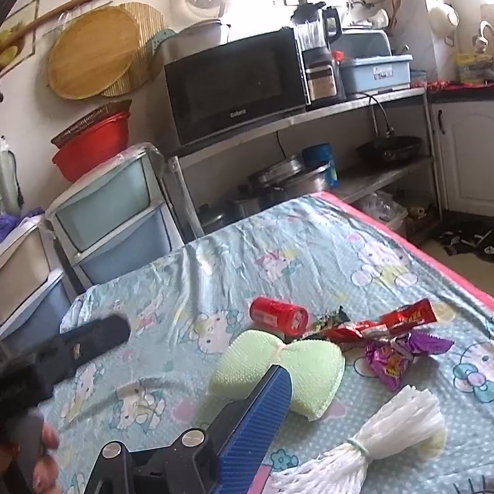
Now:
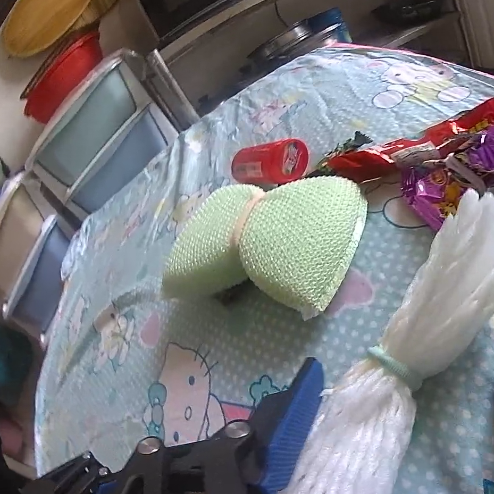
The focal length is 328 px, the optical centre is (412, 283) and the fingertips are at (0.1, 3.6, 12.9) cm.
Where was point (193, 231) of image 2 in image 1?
[237, 358]
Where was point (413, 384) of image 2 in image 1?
[370, 461]
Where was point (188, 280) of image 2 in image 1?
[231, 388]
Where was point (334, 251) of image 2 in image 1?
[327, 387]
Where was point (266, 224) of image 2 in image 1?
[288, 366]
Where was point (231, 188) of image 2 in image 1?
[260, 334]
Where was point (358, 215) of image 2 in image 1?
[340, 367]
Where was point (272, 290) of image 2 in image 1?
[292, 404]
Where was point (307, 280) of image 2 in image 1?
[312, 401]
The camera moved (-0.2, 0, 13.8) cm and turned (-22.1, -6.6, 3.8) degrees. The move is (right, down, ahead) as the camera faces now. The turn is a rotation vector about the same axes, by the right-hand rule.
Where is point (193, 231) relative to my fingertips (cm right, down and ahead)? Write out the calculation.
Same point in image 1: (237, 358)
Lens distortion: too large to triangulate
Estimated depth ≈ 16.4 cm
Right of the camera ≈ -13.2 cm
Down from the camera ≈ -3.2 cm
From the fingertips = (right, down, depth) - fingertips = (-13.2, -3.2, 16.4) - (0.1, 3.6, 12.9) = (-13.3, -6.8, 3.5) cm
Between the fingers? no
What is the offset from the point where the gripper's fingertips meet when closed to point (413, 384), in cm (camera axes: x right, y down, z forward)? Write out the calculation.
Same point in image 1: (370, 461)
Lens distortion: too large to triangulate
Estimated depth ≈ 11.5 cm
Right of the camera ≈ 0.0 cm
Down from the camera ≈ 3.7 cm
From the fingertips = (right, down, depth) - fingertips = (0.0, 3.7, 11.5) - (0.1, 3.6, 12.9) = (-0.1, 0.1, -1.4) cm
Between the fingers? yes
